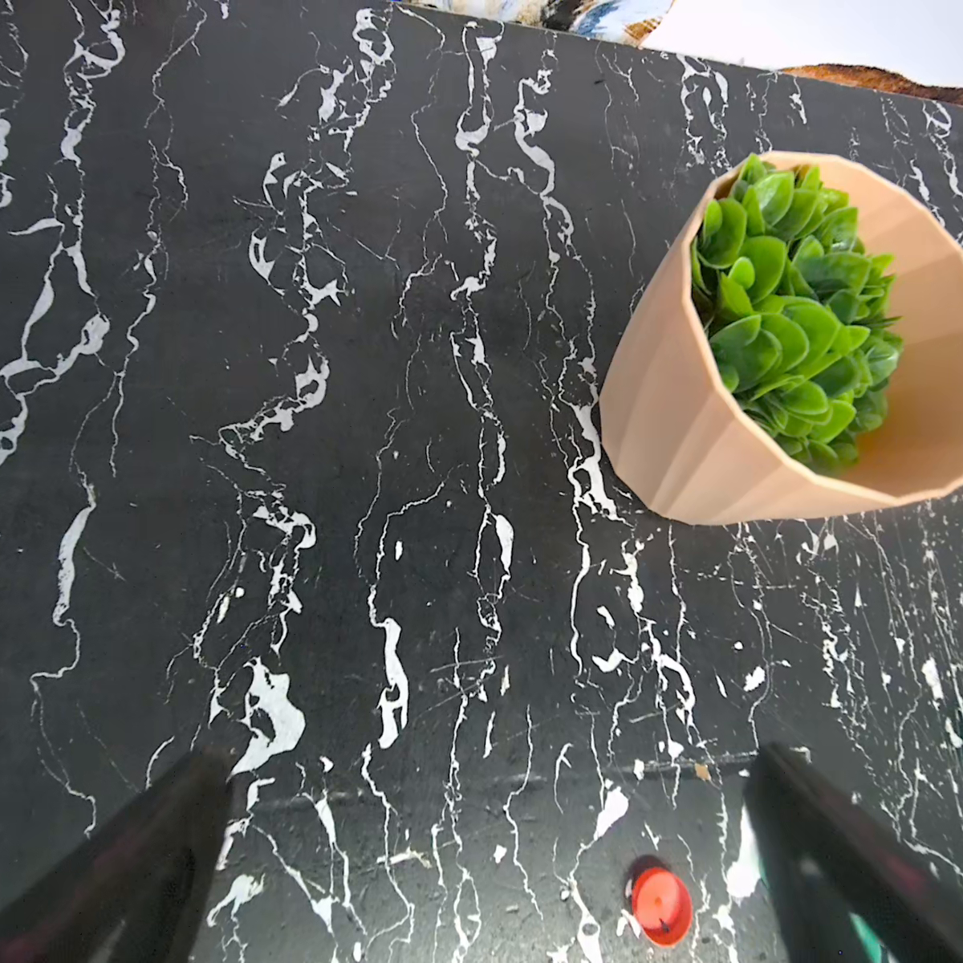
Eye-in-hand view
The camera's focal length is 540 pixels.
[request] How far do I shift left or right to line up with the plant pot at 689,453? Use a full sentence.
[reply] Taken left-right from the claw, the plant pot at 689,453 is located 0.076 m to the right.
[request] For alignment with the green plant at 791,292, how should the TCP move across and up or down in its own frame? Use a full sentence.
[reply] The sideways and vertical offset from the gripper's axis to the green plant at 791,292 is 0.103 m to the right and 0.055 m up.
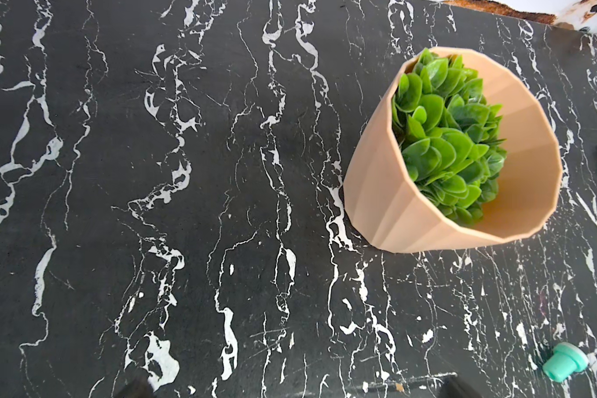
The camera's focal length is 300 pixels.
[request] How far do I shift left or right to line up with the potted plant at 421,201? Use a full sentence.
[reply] Taken left-right from the claw, the potted plant at 421,201 is located 0.071 m to the right.
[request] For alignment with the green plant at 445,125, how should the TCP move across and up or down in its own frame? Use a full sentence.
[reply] The sideways and vertical offset from the gripper's axis to the green plant at 445,125 is 0.091 m to the right and 0.057 m up.
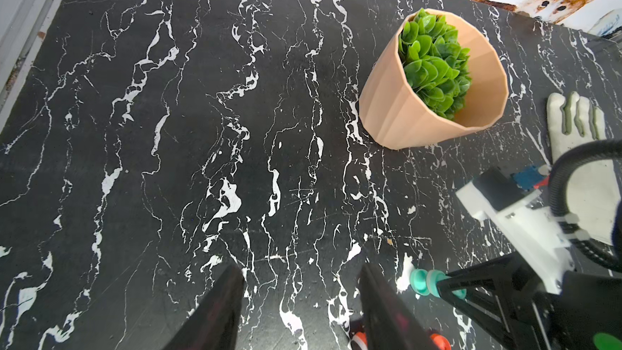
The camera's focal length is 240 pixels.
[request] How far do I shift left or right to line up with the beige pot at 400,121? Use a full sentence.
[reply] Taken left-right from the claw, the beige pot at 400,121 is located 0.105 m to the right.
